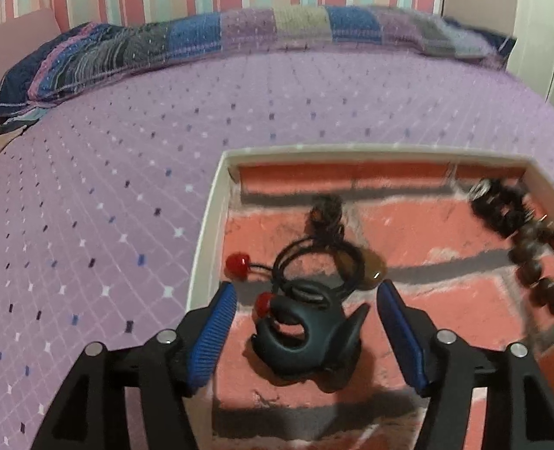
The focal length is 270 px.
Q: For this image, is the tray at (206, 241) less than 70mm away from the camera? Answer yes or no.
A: No.
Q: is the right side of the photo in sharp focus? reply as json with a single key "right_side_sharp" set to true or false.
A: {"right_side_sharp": false}
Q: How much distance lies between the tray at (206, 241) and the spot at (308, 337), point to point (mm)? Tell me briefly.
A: Estimated: 82mm.
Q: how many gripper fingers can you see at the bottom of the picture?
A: there are two gripper fingers.
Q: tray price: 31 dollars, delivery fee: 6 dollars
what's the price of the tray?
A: 31 dollars
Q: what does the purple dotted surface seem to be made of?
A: fabric
